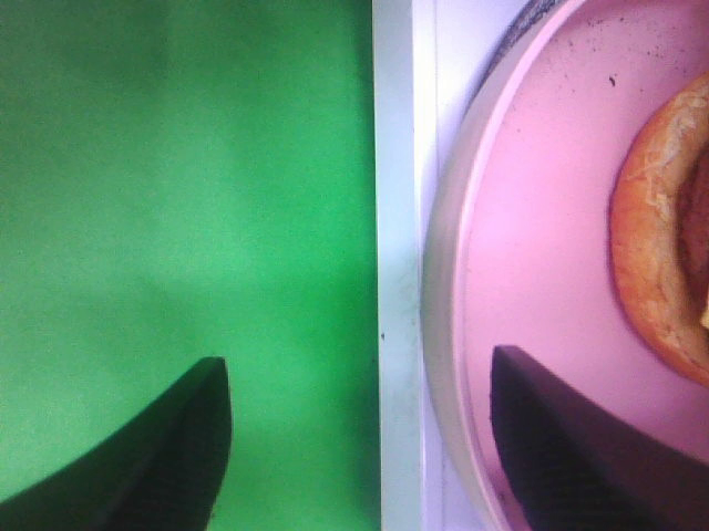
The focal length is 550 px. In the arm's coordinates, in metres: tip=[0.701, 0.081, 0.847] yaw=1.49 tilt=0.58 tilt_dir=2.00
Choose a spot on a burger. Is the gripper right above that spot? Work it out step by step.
Burger: pixel (665, 254)
Spot straight below the gripper: (222, 308)
Gap right in the image ≈ 0.121 m
Gap up in the image ≈ 0.022 m
Image right, in the arm's axes = (cos(yaw), sin(yaw)) = (cos(1.49), sin(1.49)) = (0.081, 0.997)
Image up, in the arm's axes = (-sin(yaw), cos(yaw)) = (-0.997, 0.081)
Move = gap right · image right + gap up · image up = 0.121 · (0.081, 0.997) + 0.022 · (-0.997, 0.081) = (-0.012, 0.122) m
Goal = tip + move = (0.701, 0.081) + (-0.012, 0.122) = (0.689, 0.203) m
Distance to move = √((-0.012)² + 0.122²) = 0.123 m
Lined up (within 0.02 m)? 0.123 ≥ 0.02, so no
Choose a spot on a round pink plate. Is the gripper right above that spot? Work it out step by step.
Round pink plate: pixel (543, 221)
Spot straight below the gripper: (222, 308)
Gap right in the image ≈ 0.094 m
Gap up in the image ≈ 0.032 m
Image right, in the arm's axes = (cos(yaw), sin(yaw)) = (cos(1.49), sin(1.49)) = (0.081, 0.997)
Image up, in the arm's axes = (-sin(yaw), cos(yaw)) = (-0.997, 0.081)
Move = gap right · image right + gap up · image up = 0.094 · (0.081, 0.997) + 0.032 · (-0.997, 0.081) = (-0.024, 0.096) m
Goal = tip + move = (0.701, 0.081) + (-0.024, 0.096) = (0.677, 0.177) m
Distance to move = √((-0.024)² + 0.096²) = 0.099 m
Lined up (within 0.02 m)? 0.099 ≥ 0.02, so no
